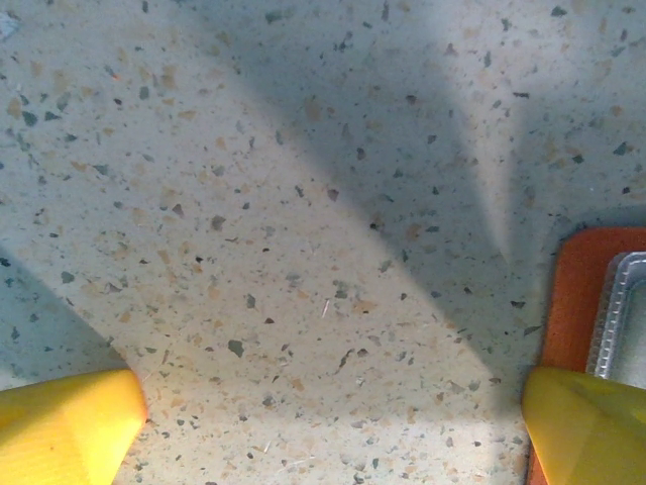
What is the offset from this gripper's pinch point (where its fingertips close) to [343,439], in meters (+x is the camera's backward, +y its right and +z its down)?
(-0.003, 0.004, 0.014)

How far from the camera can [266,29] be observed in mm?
71

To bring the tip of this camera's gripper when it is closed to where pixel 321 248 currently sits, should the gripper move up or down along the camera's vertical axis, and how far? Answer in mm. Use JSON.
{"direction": "up", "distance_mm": 33}

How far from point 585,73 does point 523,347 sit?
0.193ft

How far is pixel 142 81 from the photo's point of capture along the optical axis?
73 mm

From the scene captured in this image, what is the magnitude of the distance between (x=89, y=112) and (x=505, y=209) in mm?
85

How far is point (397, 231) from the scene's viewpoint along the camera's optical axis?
82mm

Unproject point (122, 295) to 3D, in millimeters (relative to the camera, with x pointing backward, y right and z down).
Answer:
(-85, -43, 12)

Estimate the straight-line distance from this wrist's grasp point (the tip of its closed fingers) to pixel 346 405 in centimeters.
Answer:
0.6

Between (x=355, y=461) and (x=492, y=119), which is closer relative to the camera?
(x=492, y=119)

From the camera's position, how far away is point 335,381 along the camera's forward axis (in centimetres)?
9.1

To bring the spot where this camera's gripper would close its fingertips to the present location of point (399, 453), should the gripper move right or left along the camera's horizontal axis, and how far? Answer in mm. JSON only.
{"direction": "right", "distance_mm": 18}

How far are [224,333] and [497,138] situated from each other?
0.231 feet

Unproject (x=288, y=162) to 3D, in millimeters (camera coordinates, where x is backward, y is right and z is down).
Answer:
(-78, -7, -16)

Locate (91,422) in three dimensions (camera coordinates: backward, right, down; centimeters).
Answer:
(-7.7, -4.6, 3.6)

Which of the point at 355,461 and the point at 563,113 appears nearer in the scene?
the point at 563,113

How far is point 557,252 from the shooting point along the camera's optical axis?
0.084m

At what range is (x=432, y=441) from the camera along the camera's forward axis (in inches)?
3.80

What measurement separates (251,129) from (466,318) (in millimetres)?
61

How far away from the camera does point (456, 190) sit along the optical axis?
8.0cm

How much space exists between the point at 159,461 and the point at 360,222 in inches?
3.04

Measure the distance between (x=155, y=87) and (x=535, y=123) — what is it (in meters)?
0.074

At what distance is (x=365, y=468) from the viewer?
0.098 meters

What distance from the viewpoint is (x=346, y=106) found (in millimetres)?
75
